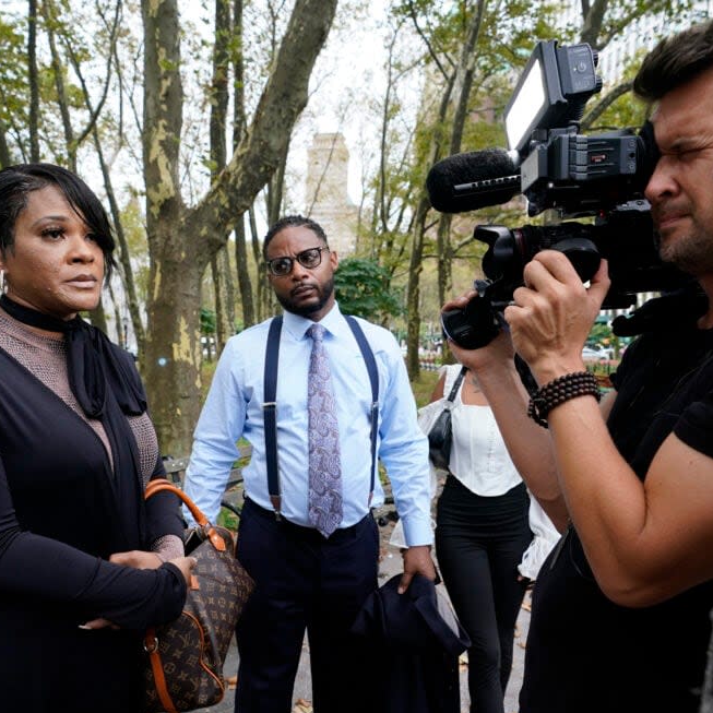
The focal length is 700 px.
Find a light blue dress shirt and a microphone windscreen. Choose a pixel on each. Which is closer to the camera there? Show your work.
Light blue dress shirt: pixel (294, 420), depth: about 143.8 cm
Microphone windscreen: pixel (472, 180), depth: about 87.7 cm
Comparison: 87.7 < 143.8
Closer to the camera: microphone windscreen
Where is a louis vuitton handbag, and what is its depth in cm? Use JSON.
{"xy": [199, 619], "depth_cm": 100.8}
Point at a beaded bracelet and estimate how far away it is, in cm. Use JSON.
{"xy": [561, 393], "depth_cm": 69.9}
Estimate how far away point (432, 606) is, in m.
1.333
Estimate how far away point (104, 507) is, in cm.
96.4
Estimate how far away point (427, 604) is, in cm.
133.6
